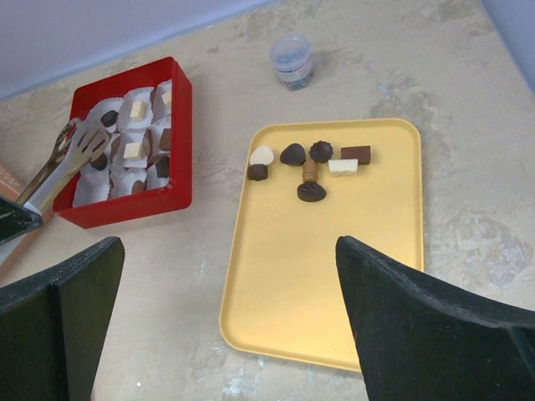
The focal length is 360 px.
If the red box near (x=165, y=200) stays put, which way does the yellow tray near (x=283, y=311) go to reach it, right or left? Left
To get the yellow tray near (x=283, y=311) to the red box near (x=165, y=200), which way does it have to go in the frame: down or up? Up
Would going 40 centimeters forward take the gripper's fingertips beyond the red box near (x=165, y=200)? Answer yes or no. Yes
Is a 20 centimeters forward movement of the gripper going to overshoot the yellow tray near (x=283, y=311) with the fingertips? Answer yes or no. Yes
